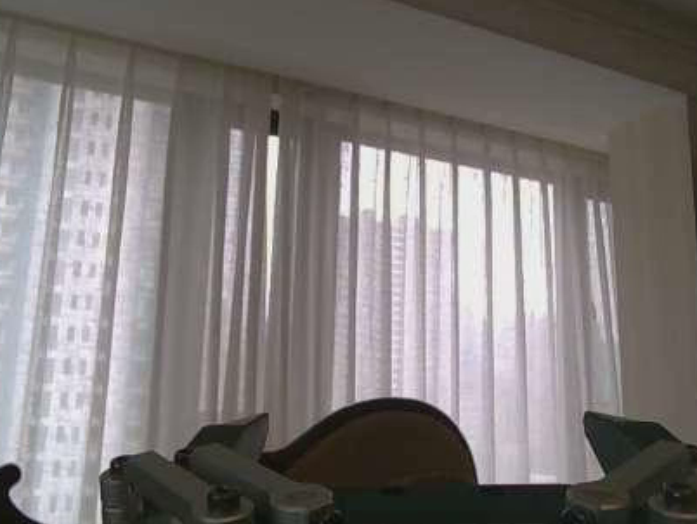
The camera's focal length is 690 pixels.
Hey, which is nearer the camera, point (586, 205) or point (26, 163)?
point (26, 163)

Can you tell how far point (396, 340) is from the camera (m)? Leave out the unit.
2.81

What's the camera's distance to point (196, 384) (m)? Leave out the unit.
2.44

How far would I have to move to get from point (586, 205) to point (309, 413) in a straight line (m)? Leave out the unit.
1.77

How far back from the lens is point (363, 191) (m)? Leave out the unit.
2.87

